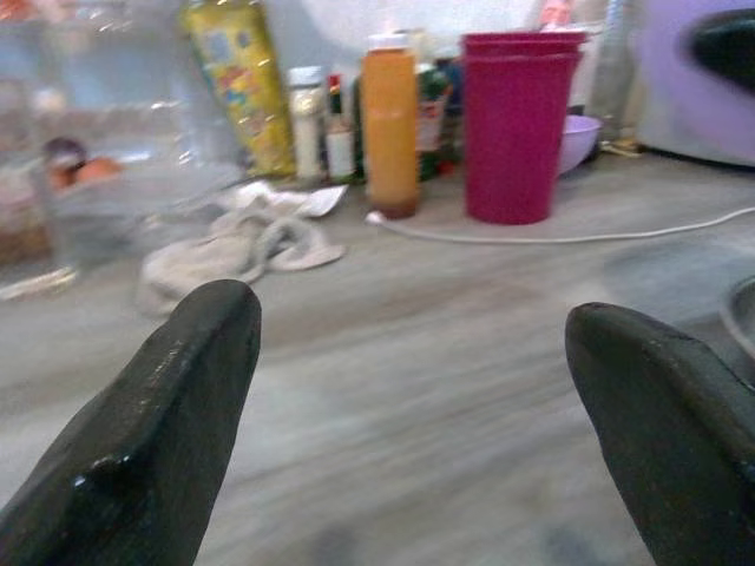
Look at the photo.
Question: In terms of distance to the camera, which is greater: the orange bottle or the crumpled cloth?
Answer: the orange bottle

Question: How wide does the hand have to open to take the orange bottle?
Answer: 5.1 centimetres

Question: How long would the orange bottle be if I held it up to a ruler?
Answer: 16.1 centimetres

